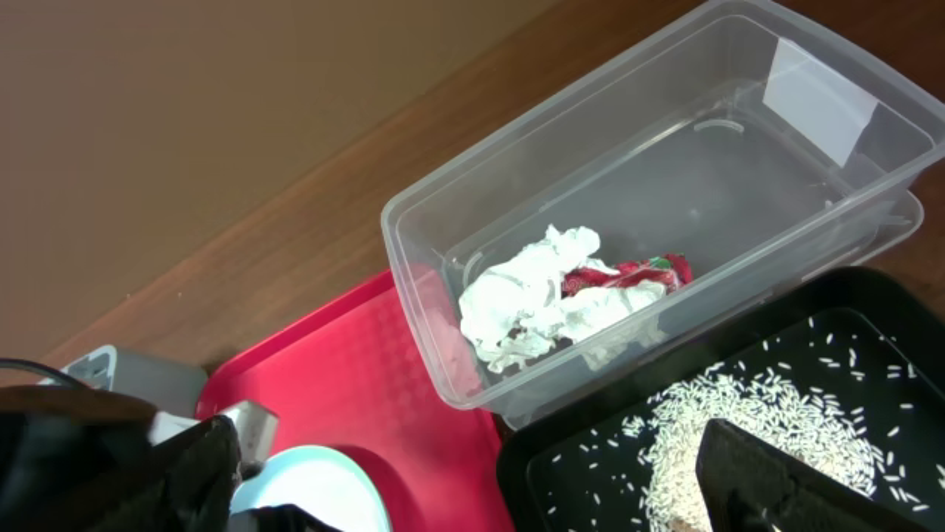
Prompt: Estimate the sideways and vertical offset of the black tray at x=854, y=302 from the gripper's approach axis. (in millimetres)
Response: To line the gripper up with the black tray at x=854, y=302 in its own frame, it should move 249 mm to the right and 78 mm down.

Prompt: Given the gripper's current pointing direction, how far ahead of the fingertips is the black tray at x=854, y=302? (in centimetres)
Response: Ignoring sideways offset, the black tray at x=854, y=302 is ahead of the fingertips along the gripper's axis by 20.0 cm.

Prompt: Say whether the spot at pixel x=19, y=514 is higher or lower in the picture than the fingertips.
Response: The spot at pixel x=19, y=514 is lower in the picture.

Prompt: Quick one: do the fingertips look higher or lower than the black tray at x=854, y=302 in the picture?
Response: The fingertips are lower in the picture.

